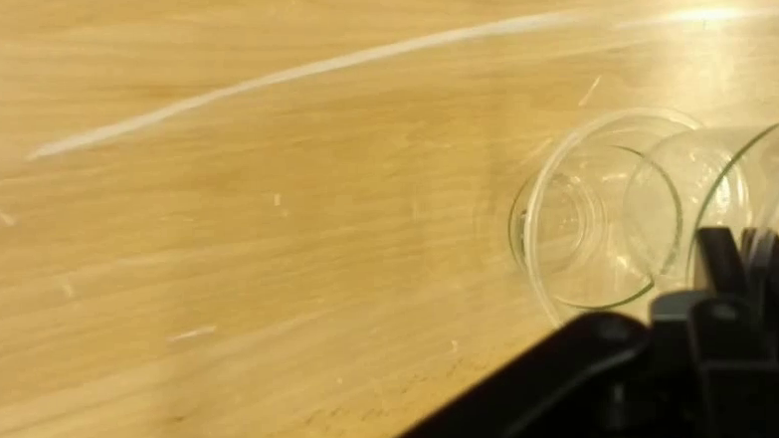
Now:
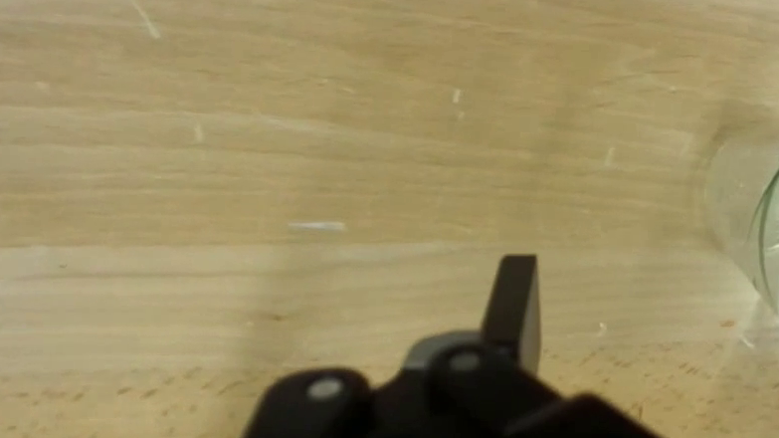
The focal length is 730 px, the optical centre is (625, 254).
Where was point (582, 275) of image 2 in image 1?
[424, 308]
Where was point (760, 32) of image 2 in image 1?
[500, 86]
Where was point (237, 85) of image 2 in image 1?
[91, 242]
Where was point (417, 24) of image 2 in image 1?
[227, 154]
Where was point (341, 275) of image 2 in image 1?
[224, 367]
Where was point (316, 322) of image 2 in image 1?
[214, 412]
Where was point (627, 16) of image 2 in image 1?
[393, 103]
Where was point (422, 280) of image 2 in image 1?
[293, 351]
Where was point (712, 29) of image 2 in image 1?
[462, 94]
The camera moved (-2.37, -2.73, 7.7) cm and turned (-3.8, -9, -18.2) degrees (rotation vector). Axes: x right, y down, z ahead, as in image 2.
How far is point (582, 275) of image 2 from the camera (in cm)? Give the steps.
Match in image 1: (424, 308)
Lens distortion: small
Without the rotation = (424, 308) rotated by (3.8, 9, 18.2) degrees = (542, 214)
Disparity in y = 214 − 275 = -61 px
Pixels from centre = 214 − 254 = -40 px
Depth = (focal length × move down − pixels from centre × move ahead) ÷ disparity = (730 × (-2.73) − (-40) × 7.7) ÷ (-61) = (-1992.9 − (-308)) ÷ (-61) = -1684.9 ÷ (-61) = 27.6 cm
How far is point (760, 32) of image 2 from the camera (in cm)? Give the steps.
Match in image 1: (500, 86)
Lens distortion: small
Without the rotation = (500, 86) rotated by (3.8, 9, 18.2) degrees = (679, 23)
Disparity in x = 679 − 760 = -81 px
Pixels from centre = 679 − 625 = 54 px
Depth = (focal length × move right − pixels from centre × move ahead) ÷ disparity = (730 × (-2.37) − 54 × 7.7) ÷ (-81) = (-1730.1 − 415.8) ÷ (-81) = -2145.9 ÷ (-81) = 26.5 cm
